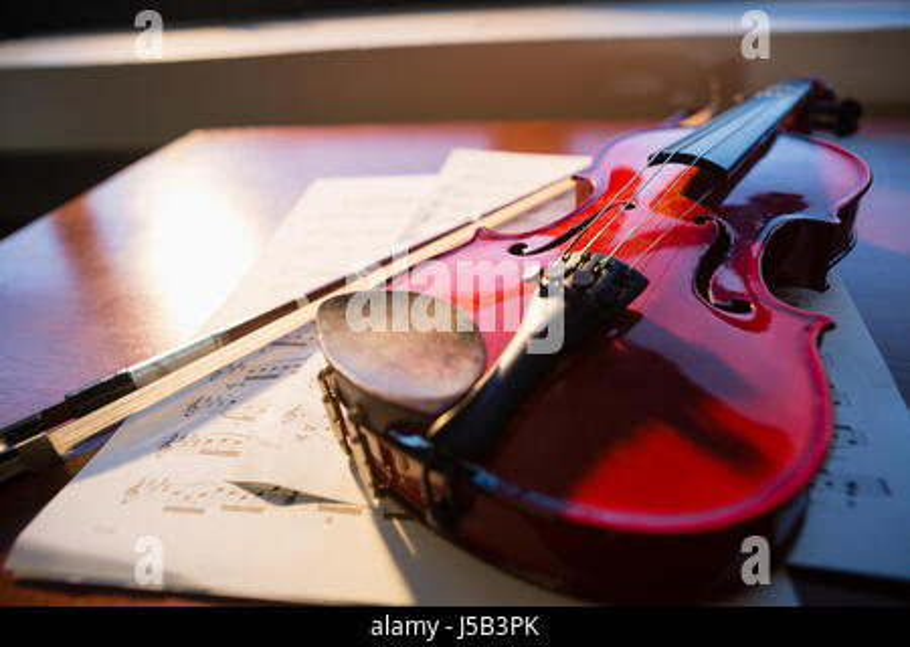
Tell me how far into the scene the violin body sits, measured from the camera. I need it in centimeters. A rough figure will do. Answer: 35
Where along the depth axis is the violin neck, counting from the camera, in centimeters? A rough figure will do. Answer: 57
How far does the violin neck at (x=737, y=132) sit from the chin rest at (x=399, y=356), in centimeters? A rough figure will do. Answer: 34
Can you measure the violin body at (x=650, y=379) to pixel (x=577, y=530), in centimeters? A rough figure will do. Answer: 8
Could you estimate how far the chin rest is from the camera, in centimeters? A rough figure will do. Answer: 35
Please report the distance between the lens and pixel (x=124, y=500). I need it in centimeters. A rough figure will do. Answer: 41
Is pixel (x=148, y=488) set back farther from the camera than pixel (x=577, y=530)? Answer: yep
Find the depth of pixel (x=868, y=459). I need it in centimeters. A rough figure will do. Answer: 39
